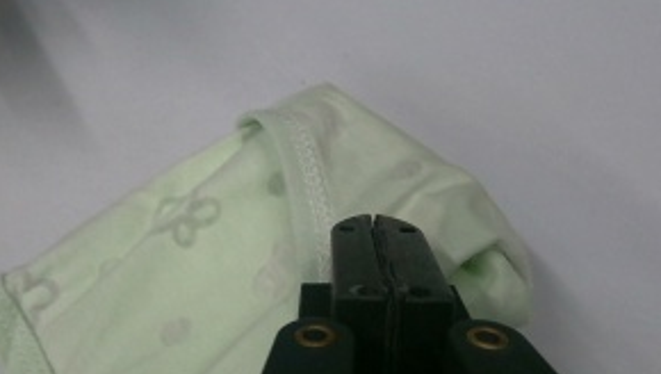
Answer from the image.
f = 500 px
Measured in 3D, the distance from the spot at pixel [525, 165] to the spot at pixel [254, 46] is 116 millimeters.
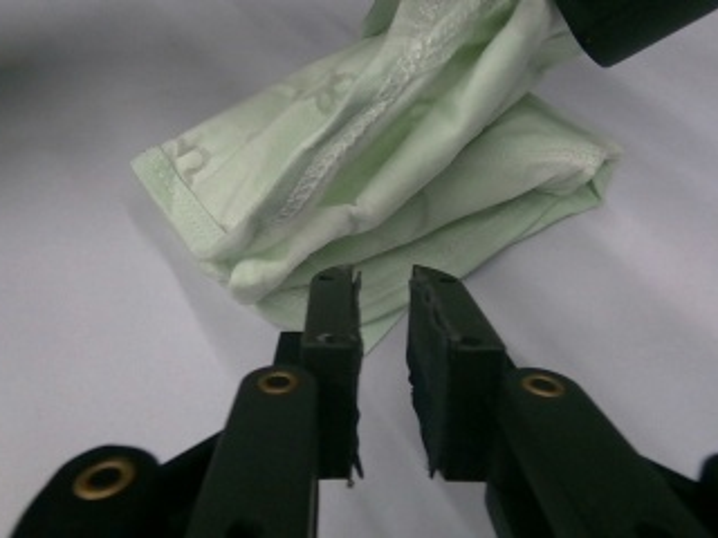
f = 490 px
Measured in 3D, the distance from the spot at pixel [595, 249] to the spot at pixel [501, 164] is 39 millimeters.
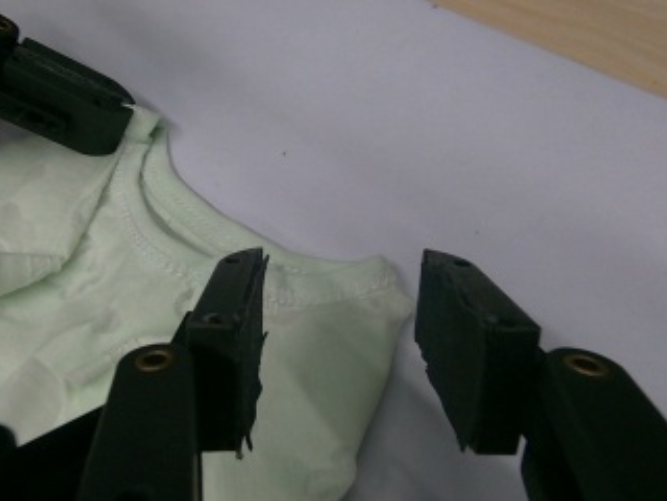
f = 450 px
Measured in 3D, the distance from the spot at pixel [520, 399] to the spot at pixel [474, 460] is 52 millimeters.
